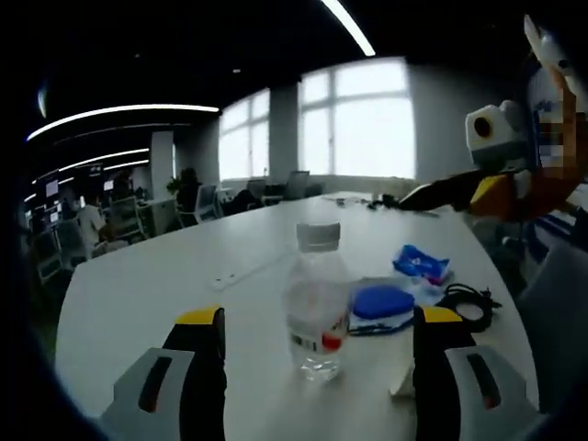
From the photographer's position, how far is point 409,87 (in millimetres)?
1748

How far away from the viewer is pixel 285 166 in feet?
10.091

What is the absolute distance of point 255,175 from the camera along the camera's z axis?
3.495 m

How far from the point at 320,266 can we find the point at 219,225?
2.674ft

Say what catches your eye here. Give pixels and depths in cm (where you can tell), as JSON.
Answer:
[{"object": "white table", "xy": [138, 294]}, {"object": "coiled black cable", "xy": [469, 297]}, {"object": "blue round lid", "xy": [383, 300], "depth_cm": 29.1}, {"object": "clear plastic bottle", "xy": [315, 303]}, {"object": "blue packet", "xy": [421, 263], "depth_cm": 40.0}]

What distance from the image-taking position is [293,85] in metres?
2.612

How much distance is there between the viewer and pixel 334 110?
7.892 feet

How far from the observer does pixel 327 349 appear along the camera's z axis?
5.74 inches

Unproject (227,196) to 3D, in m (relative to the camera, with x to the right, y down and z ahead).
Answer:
(-1.334, -0.471, 2.795)

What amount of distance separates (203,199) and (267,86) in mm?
2389

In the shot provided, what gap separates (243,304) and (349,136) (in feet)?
8.448

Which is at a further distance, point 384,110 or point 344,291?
point 384,110

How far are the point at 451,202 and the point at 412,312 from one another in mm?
193

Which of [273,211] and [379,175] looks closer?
[273,211]

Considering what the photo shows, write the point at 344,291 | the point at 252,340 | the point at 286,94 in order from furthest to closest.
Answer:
the point at 286,94
the point at 252,340
the point at 344,291

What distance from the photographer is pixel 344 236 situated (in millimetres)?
652

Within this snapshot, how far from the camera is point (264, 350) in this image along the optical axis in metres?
0.213

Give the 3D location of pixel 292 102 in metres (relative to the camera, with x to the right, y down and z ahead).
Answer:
(-0.339, -2.024, 2.707)
